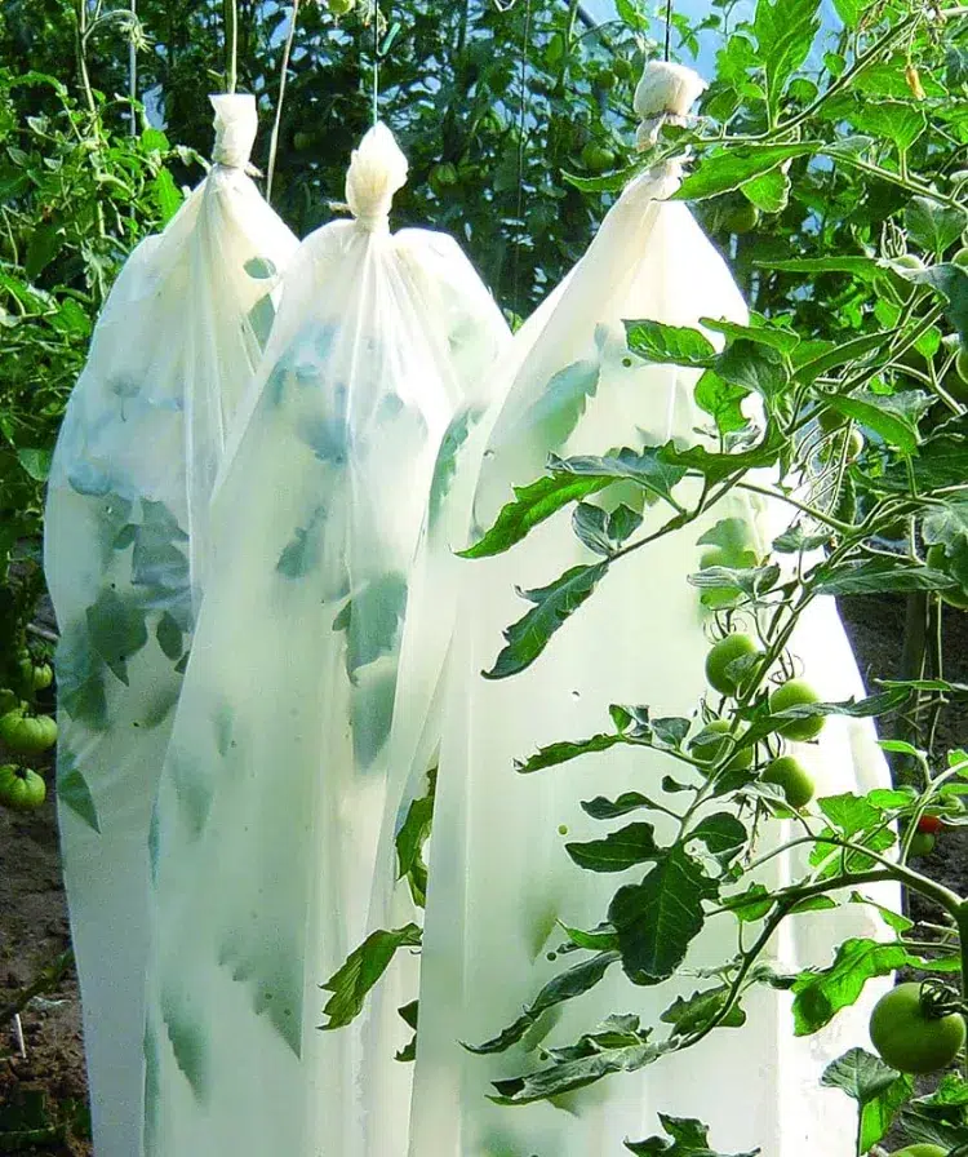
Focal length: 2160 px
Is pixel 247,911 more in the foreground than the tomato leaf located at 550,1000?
no
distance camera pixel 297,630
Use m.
1.61 m
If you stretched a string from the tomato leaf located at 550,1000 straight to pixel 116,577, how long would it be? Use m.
0.73 m
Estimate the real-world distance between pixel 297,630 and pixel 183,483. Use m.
0.29 m
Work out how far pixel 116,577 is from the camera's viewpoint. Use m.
1.85 m
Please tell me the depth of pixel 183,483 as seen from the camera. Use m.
1.85 m
